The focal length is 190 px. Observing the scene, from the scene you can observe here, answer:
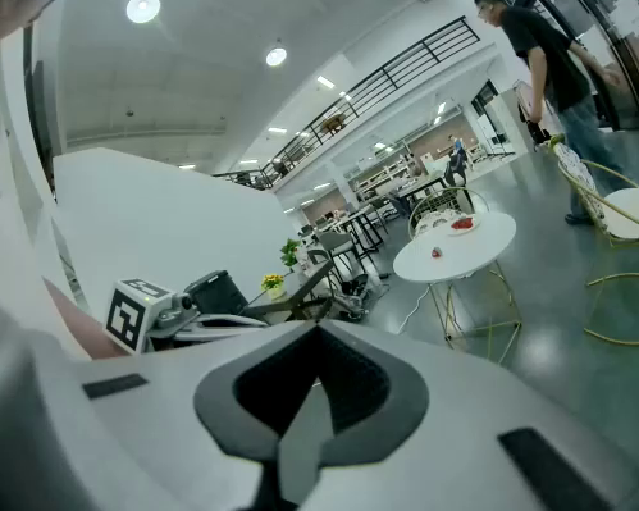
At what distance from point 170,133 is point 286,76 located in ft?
12.093

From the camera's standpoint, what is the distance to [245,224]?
3.416 meters

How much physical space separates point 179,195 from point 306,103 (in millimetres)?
4555

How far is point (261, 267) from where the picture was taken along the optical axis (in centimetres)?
328.0

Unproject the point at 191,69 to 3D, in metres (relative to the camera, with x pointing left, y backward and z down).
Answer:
(3.051, -2.770, -4.197)

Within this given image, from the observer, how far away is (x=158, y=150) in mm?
4362

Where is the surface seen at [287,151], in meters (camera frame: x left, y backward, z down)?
(1.118, -5.996, -3.538)

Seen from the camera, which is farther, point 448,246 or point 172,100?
point 172,100

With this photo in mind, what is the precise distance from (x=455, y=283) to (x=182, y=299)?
1.801 meters

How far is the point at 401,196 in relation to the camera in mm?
2397

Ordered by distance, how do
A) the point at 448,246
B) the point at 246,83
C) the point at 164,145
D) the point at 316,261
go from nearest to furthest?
1. the point at 448,246
2. the point at 316,261
3. the point at 246,83
4. the point at 164,145

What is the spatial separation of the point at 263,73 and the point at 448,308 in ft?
19.994

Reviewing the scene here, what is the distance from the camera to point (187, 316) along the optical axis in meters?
0.226

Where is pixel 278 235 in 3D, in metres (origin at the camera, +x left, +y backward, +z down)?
(0.869, -4.022, -0.425)

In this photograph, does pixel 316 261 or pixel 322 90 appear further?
pixel 322 90

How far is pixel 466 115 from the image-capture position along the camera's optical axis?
4.248m

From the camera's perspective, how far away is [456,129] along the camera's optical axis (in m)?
4.591

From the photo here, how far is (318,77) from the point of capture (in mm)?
4035

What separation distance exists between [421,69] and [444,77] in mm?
601

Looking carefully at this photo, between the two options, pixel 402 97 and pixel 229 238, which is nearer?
pixel 229 238

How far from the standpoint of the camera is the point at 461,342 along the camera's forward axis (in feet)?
3.128

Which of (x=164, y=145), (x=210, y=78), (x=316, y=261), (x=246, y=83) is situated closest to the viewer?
(x=316, y=261)

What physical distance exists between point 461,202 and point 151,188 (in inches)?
178.16
